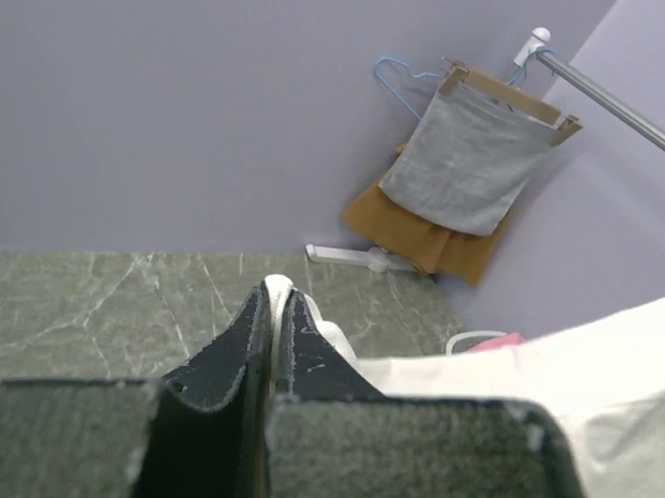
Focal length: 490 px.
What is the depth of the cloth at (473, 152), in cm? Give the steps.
Real size ≈ 24.9 cm
Edge pixels: (430, 221), (502, 106)
Size in pixels = √((502 - 430)² + (221 - 106)²) = 136 px
Depth = focal length × real size / size in pixels = 490 × 24.9 / 136 = 89.7 cm
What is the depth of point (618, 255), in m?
0.840
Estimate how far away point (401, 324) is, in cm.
101.4
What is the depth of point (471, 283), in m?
1.065
